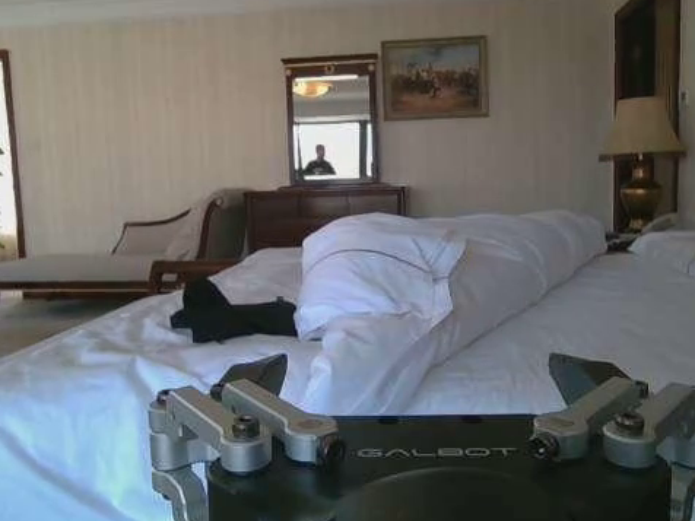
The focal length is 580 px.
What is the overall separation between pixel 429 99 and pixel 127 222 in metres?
2.656

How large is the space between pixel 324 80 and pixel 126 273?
6.683ft

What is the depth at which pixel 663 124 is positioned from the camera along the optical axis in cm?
284.1

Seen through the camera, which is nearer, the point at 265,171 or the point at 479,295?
the point at 479,295

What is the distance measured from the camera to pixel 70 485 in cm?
94.6

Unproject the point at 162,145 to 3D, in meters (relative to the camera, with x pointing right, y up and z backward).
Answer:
(-1.495, 0.941, -4.737)

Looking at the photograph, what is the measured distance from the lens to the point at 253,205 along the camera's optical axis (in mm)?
4198

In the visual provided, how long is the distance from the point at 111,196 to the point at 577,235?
406.0 cm

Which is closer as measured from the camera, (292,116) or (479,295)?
(479,295)

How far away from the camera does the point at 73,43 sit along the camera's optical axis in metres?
4.721

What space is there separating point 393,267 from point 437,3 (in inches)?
144.77

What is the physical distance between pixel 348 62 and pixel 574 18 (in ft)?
5.660

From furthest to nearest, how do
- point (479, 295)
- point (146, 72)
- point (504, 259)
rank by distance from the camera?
1. point (146, 72)
2. point (504, 259)
3. point (479, 295)

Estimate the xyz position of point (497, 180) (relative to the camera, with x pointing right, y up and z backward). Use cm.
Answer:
(115.4, 62.1, -435.2)

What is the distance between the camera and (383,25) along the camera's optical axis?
14.196 feet

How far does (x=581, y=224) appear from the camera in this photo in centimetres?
193.0

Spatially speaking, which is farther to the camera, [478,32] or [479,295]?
[478,32]

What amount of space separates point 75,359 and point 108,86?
13.797 feet

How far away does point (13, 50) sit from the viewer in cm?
480.1

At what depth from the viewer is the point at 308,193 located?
410.9 cm

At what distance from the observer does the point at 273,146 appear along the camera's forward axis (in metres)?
4.598

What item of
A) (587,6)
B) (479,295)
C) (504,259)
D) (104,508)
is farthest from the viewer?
(587,6)

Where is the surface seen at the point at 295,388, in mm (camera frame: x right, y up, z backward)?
(-81, -203, -931)
